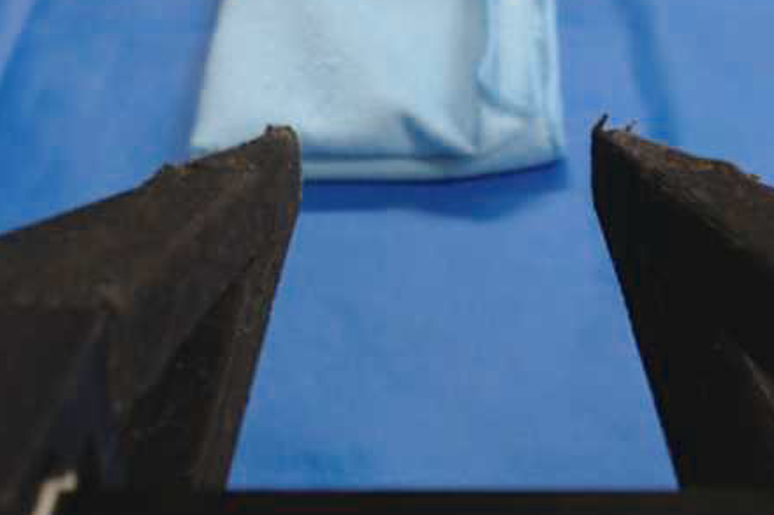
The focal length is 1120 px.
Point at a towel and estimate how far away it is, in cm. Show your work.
Position in the image: (408, 64)
Endpoints: (210, 54), (556, 54)
Apparent size = 556 − 210 = 346 px
Real size ≈ 14.4 cm
Depth = focal length × real size ÷ apparent size = 1120 × 14.4 ÷ 346 = 46.6 cm
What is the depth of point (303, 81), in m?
0.445
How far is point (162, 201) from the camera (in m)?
0.109
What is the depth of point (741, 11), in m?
0.507
